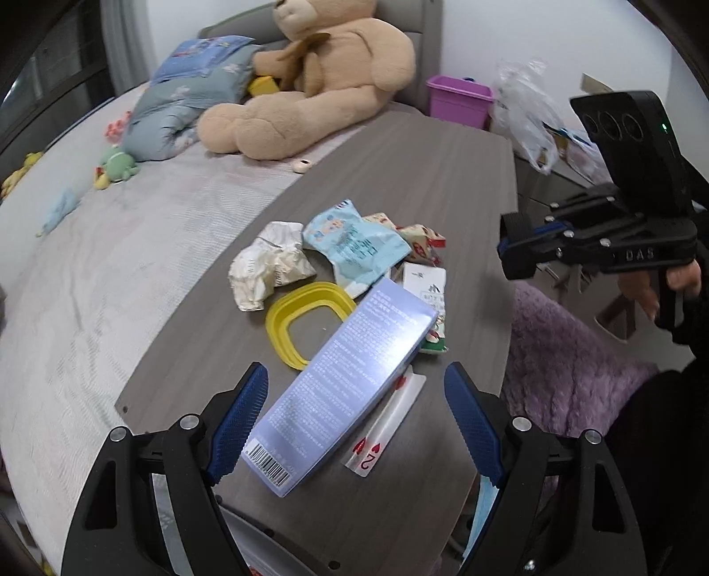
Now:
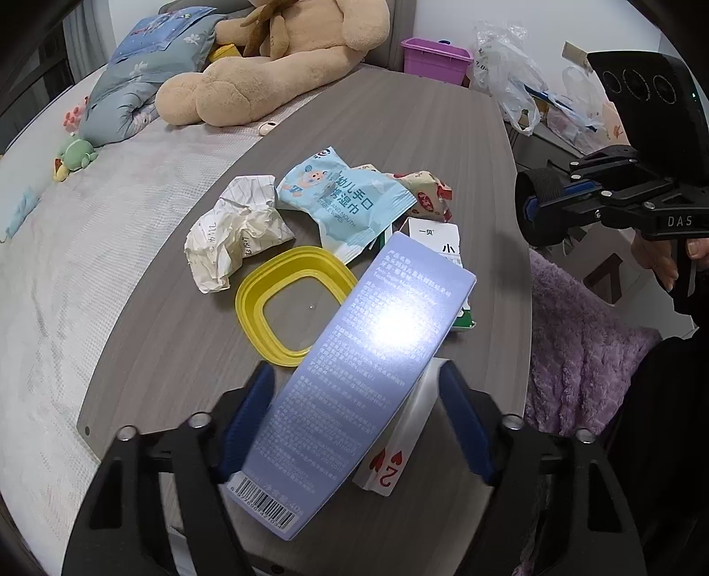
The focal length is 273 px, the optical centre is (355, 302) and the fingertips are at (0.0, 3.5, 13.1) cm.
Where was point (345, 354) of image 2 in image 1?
[339, 360]
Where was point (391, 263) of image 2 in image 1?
[377, 299]
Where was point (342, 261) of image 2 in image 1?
[350, 295]
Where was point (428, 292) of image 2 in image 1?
[401, 321]
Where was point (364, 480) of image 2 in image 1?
[347, 459]
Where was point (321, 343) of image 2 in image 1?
[323, 351]
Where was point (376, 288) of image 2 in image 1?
[364, 316]
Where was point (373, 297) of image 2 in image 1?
[362, 323]
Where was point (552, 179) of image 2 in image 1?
[524, 222]
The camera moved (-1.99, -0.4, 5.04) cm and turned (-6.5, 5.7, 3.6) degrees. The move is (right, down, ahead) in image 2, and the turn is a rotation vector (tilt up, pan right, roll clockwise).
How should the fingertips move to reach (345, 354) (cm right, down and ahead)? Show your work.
Match in image 1: (339, 360)
Lens distortion: small
With the camera's turn undone = (339, 360) rotated by (6.5, -5.7, -3.6) degrees = (315, 330)
Disparity in x = 315 - 345 = -30 px
Pixels from centre = 315 - 355 = -40 px
Depth = (focal length × move right - pixels from centre × move ahead) / disparity = (273 × (-1.99) - (-40) × 5.04) / (-30) = (-543.27 - (-201.6)) / (-30) = -341.67 / (-30) = 11.4 cm
Right of the camera = (x - centre x) × depth / focal length = (345 - 355) × 11.4 / 273 = -0.4 cm
Down from the camera = (y - centre y) × depth / focal length = (354 - 302) × 11.4 / 273 = 2.2 cm
Offset = (right, down, depth) - fingertips = (-0.4, 2.2, 11.4) - (0.0, 3.5, 13.1) = (-0.4, -1.3, -1.7) cm
Between the fingers? maybe
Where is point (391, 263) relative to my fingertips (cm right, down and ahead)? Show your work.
Match in image 1: (377, 299)
Lens distortion: small
With the camera's turn undone = (377, 299) rotated by (6.5, -5.7, -3.6) degrees = (349, 267)
Disparity in x = 349 - 391 = -42 px
Pixels from centre = 349 - 355 = -6 px
Depth = (focal length × move right - pixels from centre × move ahead) / disparity = (273 × (-1.99) - (-6) × 5.04) / (-42) = (-543.27 - (-30.24)) / (-42) = -513.03 / (-42) = 12.2 cm
Right of the camera = (x - centre x) × depth / focal length = (391 - 355) × 12.2 / 273 = 1.6 cm
Down from the camera = (y - centre y) × depth / focal length = (263 - 302) × 12.2 / 273 = -1.7 cm
Offset = (right, down, depth) - fingertips = (1.6, -1.7, 12.2) - (0.0, 3.5, 13.1) = (1.6, -5.2, -0.9) cm
Between the fingers? no
